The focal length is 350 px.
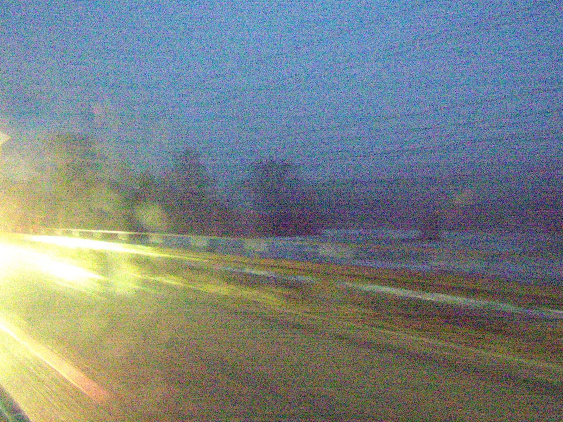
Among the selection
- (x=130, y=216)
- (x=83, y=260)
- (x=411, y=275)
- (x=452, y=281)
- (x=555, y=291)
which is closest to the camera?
(x=83, y=260)

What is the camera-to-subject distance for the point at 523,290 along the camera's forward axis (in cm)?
1702

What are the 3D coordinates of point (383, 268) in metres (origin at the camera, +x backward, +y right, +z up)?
(-23.26, 6.66, -3.66)

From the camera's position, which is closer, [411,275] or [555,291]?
[555,291]

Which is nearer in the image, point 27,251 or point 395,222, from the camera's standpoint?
point 395,222

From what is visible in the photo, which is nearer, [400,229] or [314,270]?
[400,229]

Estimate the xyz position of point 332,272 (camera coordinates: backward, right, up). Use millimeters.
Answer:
(-23215, 3340, -3902)

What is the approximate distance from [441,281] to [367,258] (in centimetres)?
1050

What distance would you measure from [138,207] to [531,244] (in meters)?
79.6

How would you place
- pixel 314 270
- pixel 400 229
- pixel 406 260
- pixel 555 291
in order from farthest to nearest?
1. pixel 406 260
2. pixel 314 270
3. pixel 555 291
4. pixel 400 229

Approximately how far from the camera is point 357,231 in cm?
764

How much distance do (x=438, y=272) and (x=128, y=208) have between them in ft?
217

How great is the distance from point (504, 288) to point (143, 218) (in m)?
72.8

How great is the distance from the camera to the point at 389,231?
7.06 meters

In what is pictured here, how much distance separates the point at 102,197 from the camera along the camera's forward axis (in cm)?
6707

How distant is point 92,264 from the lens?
461 inches

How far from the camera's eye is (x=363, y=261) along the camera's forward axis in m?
26.6

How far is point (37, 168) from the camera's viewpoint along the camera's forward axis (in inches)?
2981

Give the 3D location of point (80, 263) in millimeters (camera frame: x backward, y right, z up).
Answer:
(-12172, -7124, -1825)

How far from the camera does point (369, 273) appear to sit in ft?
72.4

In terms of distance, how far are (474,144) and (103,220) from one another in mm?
71713

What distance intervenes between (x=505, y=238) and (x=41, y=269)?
1197 centimetres

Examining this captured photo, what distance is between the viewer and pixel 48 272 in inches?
394
